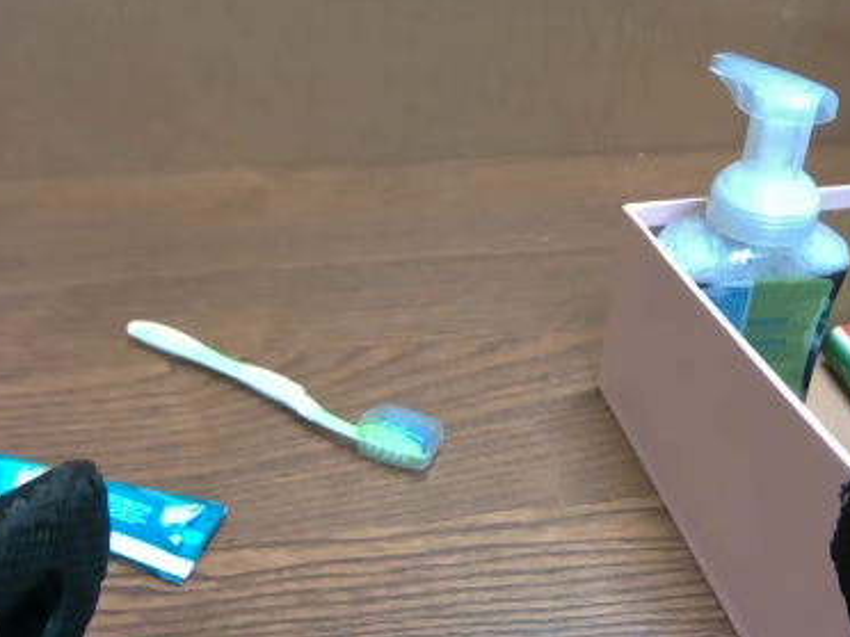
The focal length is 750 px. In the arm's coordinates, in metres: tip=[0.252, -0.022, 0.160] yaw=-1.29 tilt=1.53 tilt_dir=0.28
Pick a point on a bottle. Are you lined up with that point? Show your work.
Bottle: at (757, 250)
Going straight down, the gripper lands: below the image
Offset right in the image ~ 0.115 m
Offset up in the image ~ 0.190 m
Image right, in the arm's axes = (cos(yaw), sin(yaw)) = (cos(-1.29), sin(-1.29)) = (0.277, -0.961)
Image up, in the arm's axes = (-sin(yaw), cos(yaw)) = (0.961, 0.277)
Move = offset right * image right + offset up * image up = 0.115 * (0.277, -0.961) + 0.190 * (0.961, 0.277) = (0.214, -0.058) m
Target = tip + move = (0.252, -0.022) + (0.214, -0.058) = (0.466, -0.080) m
Distance to move = sqrt(0.214**2 + (-0.058)**2) = 0.222 m
Lined up (within 0.02 m)? 0.222 >= 0.02, so no
